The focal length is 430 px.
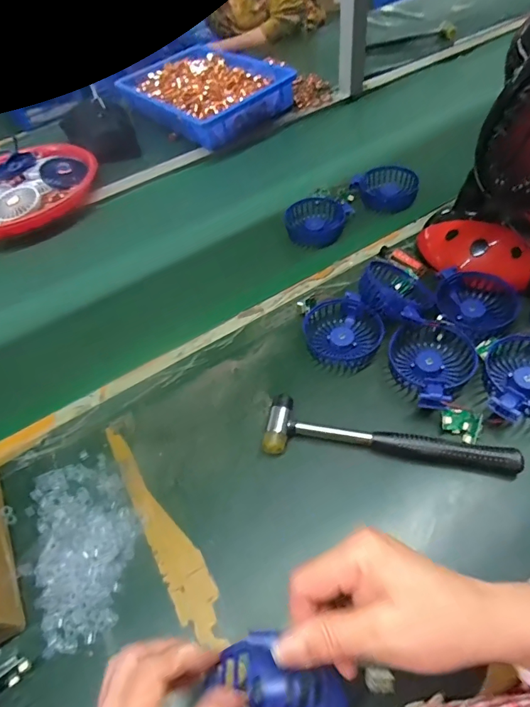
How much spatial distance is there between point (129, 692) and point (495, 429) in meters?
0.385

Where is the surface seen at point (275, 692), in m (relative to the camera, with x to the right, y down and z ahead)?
(0.006, 0.185, 0.233)

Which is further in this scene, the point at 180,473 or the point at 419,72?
the point at 419,72

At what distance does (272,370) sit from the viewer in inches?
19.73

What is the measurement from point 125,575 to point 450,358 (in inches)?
15.70

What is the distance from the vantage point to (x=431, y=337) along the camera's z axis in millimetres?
499

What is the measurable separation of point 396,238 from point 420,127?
62.6 cm

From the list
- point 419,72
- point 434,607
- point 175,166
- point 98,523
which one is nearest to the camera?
point 434,607

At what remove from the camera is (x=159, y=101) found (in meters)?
0.835

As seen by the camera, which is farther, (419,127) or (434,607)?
(419,127)

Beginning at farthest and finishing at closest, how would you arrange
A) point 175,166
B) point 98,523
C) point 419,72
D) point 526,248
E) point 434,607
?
1. point 419,72
2. point 175,166
3. point 526,248
4. point 98,523
5. point 434,607

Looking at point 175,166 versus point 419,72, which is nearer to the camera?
point 175,166

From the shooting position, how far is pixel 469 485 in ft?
1.304

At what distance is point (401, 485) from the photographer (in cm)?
40.7

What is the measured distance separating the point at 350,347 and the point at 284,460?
0.154 m

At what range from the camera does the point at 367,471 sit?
41.8 centimetres

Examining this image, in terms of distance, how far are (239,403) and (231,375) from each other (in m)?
0.037

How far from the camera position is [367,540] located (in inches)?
9.53

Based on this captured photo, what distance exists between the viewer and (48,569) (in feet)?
1.264

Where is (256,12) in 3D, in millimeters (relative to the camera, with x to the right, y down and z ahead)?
(-23, -914, 1144)

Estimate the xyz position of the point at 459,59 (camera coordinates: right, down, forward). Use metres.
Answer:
(0.452, -0.680, 0.988)

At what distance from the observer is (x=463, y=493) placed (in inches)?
15.52

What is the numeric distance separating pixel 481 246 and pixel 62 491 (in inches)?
22.14
